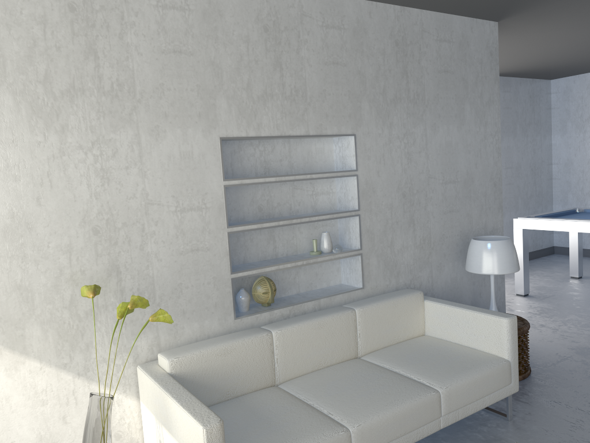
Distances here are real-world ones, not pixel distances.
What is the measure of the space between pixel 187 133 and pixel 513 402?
8.05 feet

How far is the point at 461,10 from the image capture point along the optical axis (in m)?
3.55

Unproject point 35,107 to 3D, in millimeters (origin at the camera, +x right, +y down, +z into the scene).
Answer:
(-1121, -491, 2206)

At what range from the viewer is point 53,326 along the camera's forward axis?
89.9 inches

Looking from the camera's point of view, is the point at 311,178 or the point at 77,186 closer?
the point at 77,186

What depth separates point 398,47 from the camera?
3370 millimetres

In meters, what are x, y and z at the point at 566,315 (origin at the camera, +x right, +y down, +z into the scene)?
(2.47, 0.85, 4.65)

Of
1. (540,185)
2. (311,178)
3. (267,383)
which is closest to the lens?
(267,383)

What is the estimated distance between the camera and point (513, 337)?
2.82m

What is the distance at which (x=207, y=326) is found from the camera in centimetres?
270

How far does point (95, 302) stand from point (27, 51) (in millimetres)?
1139

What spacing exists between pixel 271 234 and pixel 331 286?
0.58m

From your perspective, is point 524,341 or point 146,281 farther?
point 524,341

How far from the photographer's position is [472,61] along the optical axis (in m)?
3.79

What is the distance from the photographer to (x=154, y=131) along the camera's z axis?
2.50m

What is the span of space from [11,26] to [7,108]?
34cm

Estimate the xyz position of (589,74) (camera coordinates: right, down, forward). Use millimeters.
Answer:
(3931, -1964, 6815)

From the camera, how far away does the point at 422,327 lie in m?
3.28

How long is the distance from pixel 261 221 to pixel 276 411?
1066 mm

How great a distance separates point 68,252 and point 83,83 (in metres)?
0.77

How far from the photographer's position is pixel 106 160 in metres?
2.38

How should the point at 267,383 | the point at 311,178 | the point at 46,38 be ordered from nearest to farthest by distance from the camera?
the point at 46,38
the point at 267,383
the point at 311,178

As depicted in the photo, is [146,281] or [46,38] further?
[146,281]
